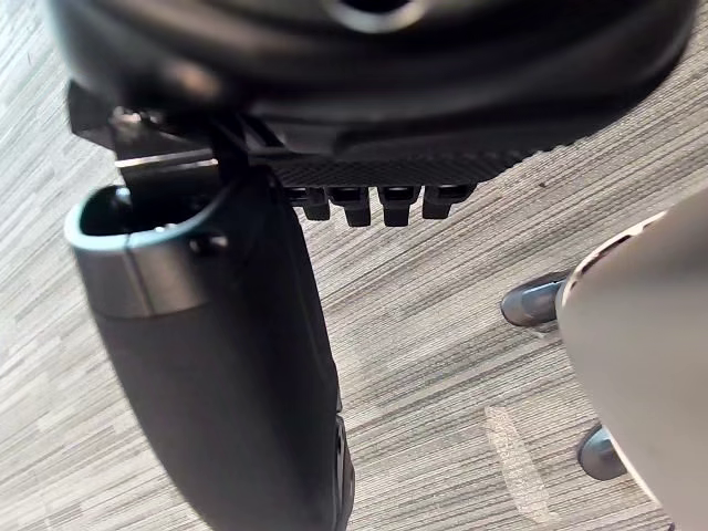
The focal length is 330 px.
Which is nearest the camera out of the point at 534,319 and the point at 237,242? The point at 237,242.
Please estimate how far the point at 257,187 lies from the point at 534,319. About 52.3 cm.
depth of the point at 580,232 About 49.8 cm.
The point at 580,232 and the point at 378,450: distance? About 49.2 cm.
Between the point at 106,393 and the point at 237,242, how far is it? About 106.5 cm.
Tell me how far into the scene the point at 257,187 sits, measured from the camera. About 6.2 cm.
